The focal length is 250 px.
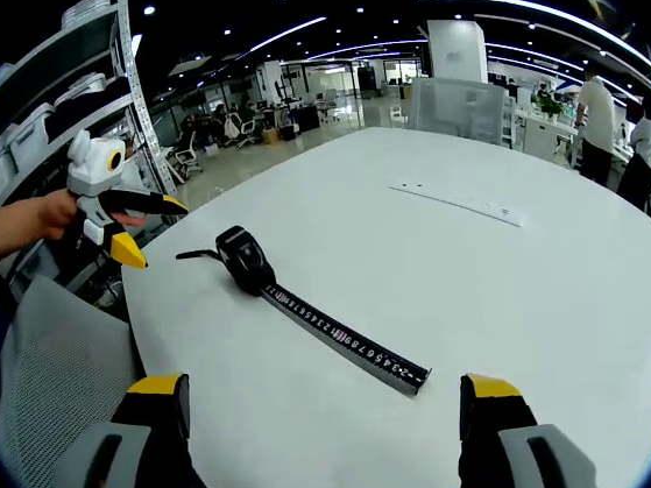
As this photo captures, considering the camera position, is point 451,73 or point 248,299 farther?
point 451,73

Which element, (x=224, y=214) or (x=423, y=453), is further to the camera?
(x=224, y=214)

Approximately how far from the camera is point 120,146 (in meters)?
0.218

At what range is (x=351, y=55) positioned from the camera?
5229 mm

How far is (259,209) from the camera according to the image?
55.5 cm

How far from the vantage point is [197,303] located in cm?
34.0

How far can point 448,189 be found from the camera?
1.634 feet

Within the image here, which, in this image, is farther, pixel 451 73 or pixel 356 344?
pixel 451 73

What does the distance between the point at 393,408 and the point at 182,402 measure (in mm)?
190

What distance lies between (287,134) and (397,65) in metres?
3.620

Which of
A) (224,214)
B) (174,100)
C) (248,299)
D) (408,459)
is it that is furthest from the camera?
(174,100)

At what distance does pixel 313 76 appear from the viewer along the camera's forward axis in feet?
17.524

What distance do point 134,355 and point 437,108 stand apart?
1.308 meters

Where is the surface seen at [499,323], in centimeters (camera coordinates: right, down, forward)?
(20.8, 8.9, 23.1)

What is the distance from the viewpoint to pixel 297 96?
547.0 cm

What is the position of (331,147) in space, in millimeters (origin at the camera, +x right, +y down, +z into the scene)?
(24, -364, 880)

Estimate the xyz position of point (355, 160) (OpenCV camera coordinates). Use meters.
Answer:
(0.092, -0.255, 0.718)

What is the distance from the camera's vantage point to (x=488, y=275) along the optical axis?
0.291 m

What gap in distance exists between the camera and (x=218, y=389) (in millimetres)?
222

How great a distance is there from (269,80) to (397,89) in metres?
3.251

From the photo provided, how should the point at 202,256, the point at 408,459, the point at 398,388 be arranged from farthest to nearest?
the point at 202,256
the point at 398,388
the point at 408,459

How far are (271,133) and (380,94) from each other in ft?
10.377

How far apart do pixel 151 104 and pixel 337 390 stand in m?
6.962
